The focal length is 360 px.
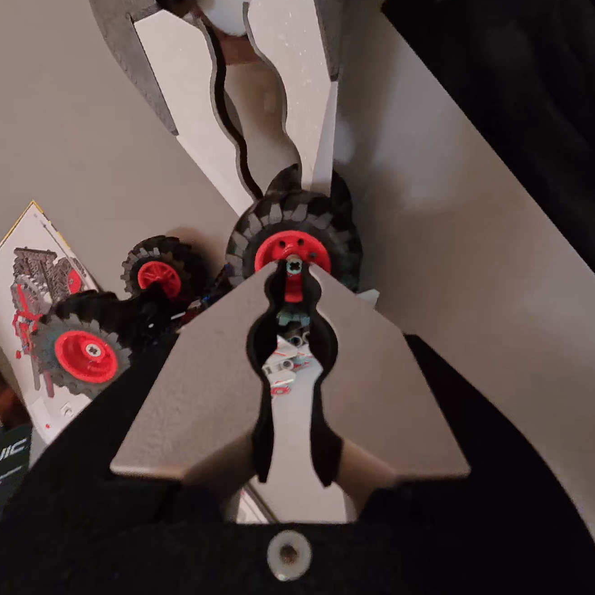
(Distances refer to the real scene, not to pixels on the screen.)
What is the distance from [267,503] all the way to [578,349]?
0.787ft

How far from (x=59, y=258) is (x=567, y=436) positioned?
0.400 metres

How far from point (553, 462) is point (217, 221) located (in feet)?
0.902

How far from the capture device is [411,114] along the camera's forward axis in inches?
9.13

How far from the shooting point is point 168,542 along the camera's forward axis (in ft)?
0.165

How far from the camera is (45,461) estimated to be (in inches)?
2.54

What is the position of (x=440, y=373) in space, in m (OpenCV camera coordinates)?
(0.033, 0.018, 0.085)

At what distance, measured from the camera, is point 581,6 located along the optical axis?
19.3 centimetres

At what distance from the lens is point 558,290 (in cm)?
21.9

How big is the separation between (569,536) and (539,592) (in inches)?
0.46

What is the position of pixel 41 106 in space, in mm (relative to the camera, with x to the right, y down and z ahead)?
(-214, -160, 305)

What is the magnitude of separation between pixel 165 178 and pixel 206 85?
14.9 cm

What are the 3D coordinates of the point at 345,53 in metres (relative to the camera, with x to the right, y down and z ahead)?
(0.031, -0.158, 0.239)

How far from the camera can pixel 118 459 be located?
6.5 centimetres

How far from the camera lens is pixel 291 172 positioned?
0.219 m

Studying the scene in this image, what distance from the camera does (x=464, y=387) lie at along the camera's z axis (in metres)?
0.082

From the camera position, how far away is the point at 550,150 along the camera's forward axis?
0.232 metres

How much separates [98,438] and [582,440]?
0.876ft
